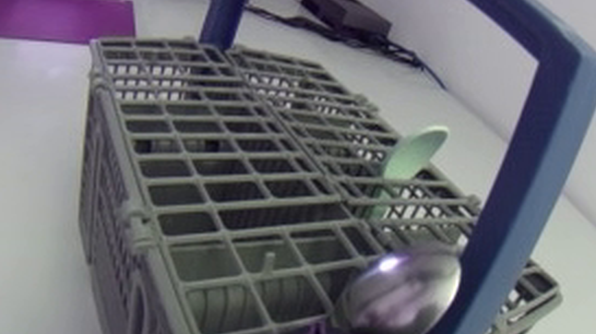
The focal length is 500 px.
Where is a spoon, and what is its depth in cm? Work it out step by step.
Pixel: (396, 293)
Edges: (371, 261), (434, 325)
Size in pixels = √((434 − 371)² + (325 − 261)²) = 90 px
Physical size ≈ 2.1 cm
Distance = focal length × physical size ÷ size in pixels = 500 × 2.1 ÷ 90 = 11.7 cm
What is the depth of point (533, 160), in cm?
10.5
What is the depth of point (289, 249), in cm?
13.8
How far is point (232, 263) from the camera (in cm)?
13.0
